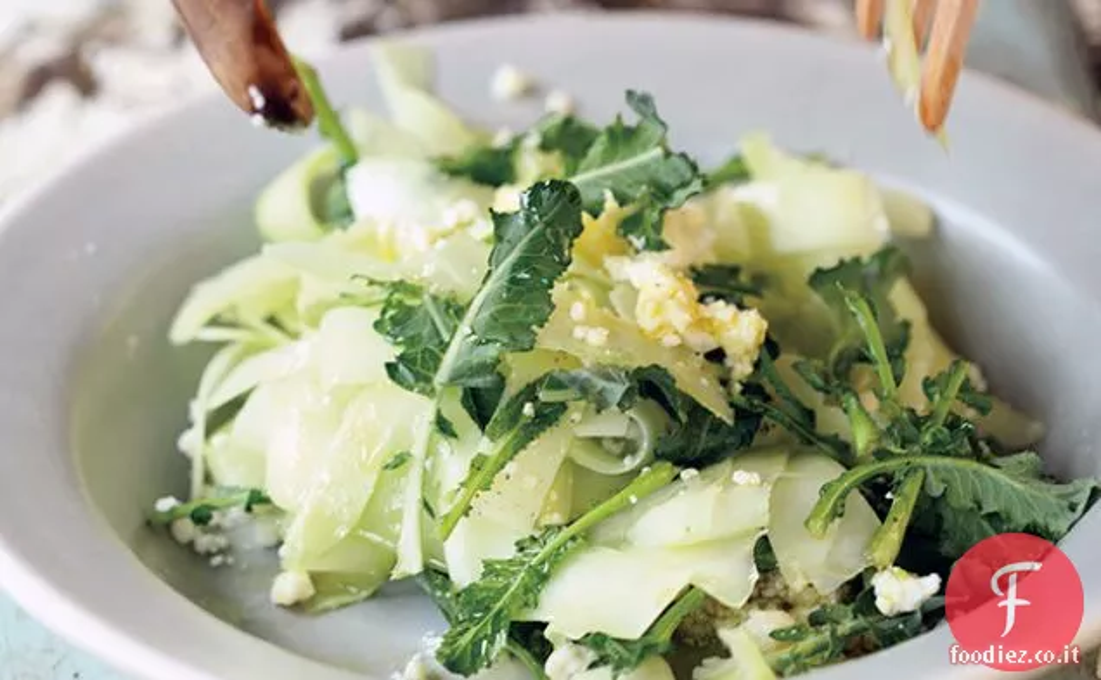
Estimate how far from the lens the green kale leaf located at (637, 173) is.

59.0 cm

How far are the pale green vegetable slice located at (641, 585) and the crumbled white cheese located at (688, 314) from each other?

7.2 cm

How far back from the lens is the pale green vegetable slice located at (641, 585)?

51.8 cm

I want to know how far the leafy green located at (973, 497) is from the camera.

53.9 cm

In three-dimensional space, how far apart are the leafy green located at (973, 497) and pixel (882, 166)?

17.6 cm

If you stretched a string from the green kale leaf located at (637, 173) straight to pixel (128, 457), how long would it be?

15.9 cm

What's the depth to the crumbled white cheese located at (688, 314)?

55.0 cm

